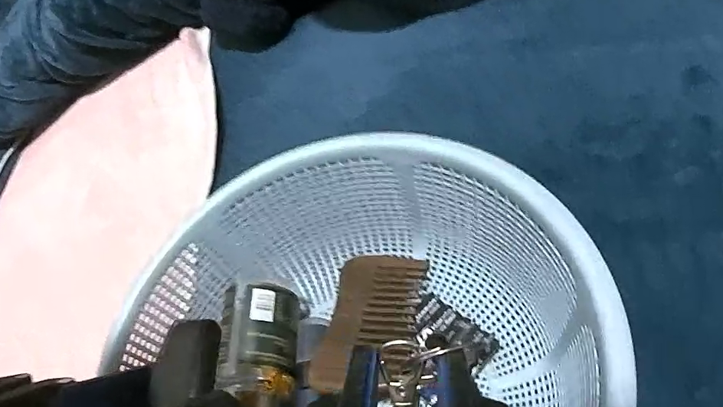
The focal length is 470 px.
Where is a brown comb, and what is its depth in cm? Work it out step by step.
Location: (378, 287)
Edges: (334, 312), (408, 338)
Span in the image = √((408 − 334)² + (338 − 312)²) = 78 px
True span ≈ 3.8 cm
Distance = focal length × true span / span in the image = 470 × 3.8 / 78 = 22.9 cm
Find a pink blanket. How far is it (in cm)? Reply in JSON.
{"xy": [98, 193], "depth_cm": 36.0}
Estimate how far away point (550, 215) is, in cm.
16.5
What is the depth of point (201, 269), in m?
0.221
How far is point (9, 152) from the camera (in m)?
0.472
